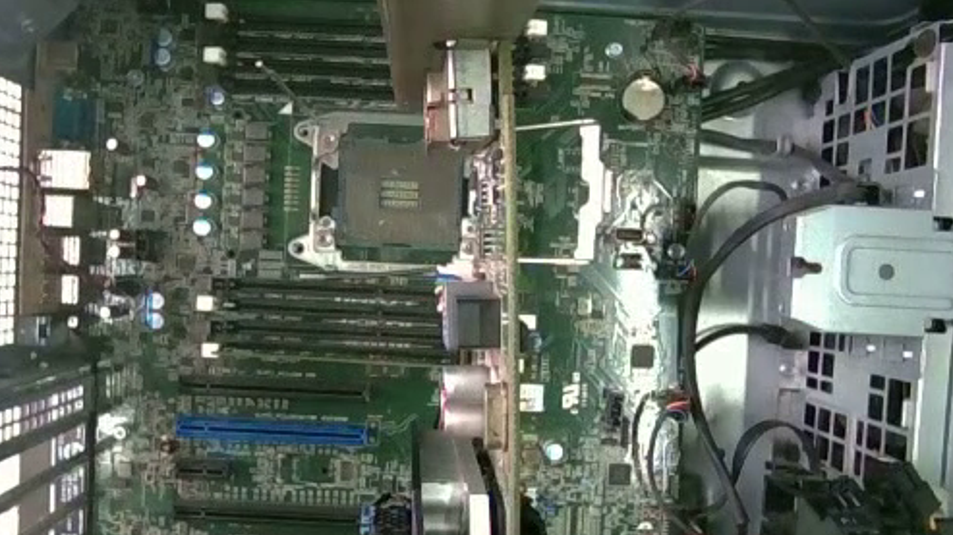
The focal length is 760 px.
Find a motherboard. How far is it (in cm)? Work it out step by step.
Position in the image: (279, 275)
Edges: (40, 314), (672, 330)
Size in pixels = sqrt((672 - 40)^2 + (330 - 314)^2) = 632 px
Real size: about 29.7 cm
Distance from the camera = focal length * real size / size in pixels = 760 * 29.7 / 632 = 35.7 cm
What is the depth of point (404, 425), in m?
0.367
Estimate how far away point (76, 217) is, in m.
0.342
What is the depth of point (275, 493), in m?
0.369
